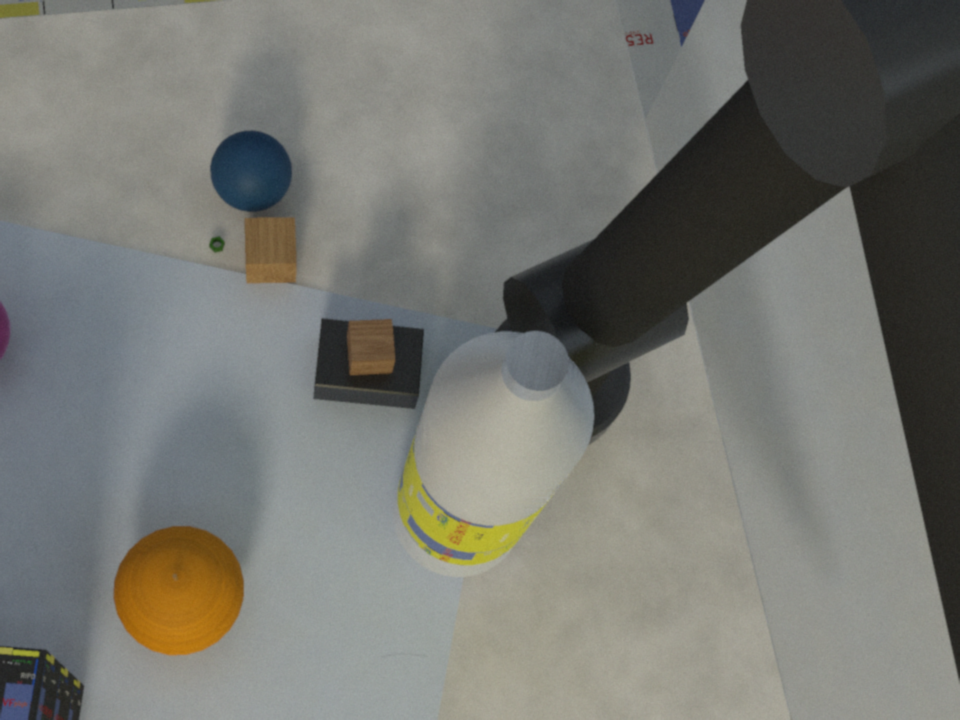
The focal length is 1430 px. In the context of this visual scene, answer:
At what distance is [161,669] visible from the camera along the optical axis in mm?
904

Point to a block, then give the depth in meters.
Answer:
[368,385], 0.952 meters

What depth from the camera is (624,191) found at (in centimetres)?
106.4

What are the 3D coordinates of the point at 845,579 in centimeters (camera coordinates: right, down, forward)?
(28.0, 16.8, 109.4)

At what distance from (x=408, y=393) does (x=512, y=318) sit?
11.4cm

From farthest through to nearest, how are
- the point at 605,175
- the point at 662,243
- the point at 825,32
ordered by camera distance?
the point at 605,175
the point at 662,243
the point at 825,32

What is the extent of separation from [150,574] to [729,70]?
64.3 centimetres

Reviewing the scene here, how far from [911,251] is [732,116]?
0.369 ft

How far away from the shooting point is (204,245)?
3.294ft

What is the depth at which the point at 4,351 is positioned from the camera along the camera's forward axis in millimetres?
927

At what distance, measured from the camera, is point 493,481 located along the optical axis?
0.727 metres

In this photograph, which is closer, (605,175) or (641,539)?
(641,539)

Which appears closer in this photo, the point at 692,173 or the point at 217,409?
the point at 692,173

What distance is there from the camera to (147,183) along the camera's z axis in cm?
101.4

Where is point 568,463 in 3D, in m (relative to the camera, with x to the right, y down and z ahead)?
(0.046, 0.053, 0.735)

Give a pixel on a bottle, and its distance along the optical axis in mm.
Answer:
(490,450), 714 mm

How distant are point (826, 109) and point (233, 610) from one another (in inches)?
20.89

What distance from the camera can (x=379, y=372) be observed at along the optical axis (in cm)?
95.3

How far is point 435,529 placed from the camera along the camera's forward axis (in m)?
0.852
